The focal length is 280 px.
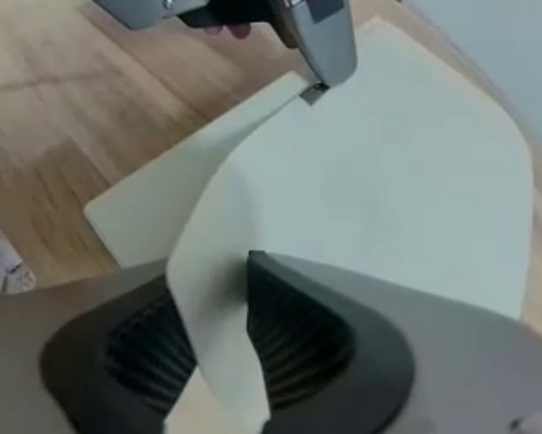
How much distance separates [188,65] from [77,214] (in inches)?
5.73

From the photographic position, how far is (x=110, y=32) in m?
0.177

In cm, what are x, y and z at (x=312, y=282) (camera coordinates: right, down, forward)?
(1.3, 2.0, 9.0)

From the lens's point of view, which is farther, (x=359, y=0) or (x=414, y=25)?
(x=414, y=25)

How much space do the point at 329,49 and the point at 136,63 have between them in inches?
6.09

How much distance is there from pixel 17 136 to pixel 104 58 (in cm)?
9.2

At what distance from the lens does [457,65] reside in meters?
0.416

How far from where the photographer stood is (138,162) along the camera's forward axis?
170 millimetres

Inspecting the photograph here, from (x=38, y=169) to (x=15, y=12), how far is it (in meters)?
0.167

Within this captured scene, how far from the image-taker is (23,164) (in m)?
0.138

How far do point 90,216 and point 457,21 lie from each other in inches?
39.30

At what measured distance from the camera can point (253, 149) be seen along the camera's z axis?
14.8 cm

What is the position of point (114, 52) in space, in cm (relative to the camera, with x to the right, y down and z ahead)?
(-12.8, -12.6, 17.5)

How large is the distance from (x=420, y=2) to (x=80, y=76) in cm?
93.3

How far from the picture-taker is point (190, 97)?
19.5 cm

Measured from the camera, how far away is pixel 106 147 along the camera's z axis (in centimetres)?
16.2

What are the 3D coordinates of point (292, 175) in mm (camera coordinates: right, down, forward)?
(12, -22, 154)

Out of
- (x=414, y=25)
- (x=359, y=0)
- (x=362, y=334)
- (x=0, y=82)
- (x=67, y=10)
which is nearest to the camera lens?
(x=362, y=334)

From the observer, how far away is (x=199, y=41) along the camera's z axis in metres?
0.212

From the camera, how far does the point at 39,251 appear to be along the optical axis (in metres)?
0.137

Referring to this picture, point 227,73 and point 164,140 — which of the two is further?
point 227,73

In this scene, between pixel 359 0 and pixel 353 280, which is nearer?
pixel 353 280

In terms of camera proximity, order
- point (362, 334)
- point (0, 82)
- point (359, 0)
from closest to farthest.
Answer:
point (362, 334), point (0, 82), point (359, 0)
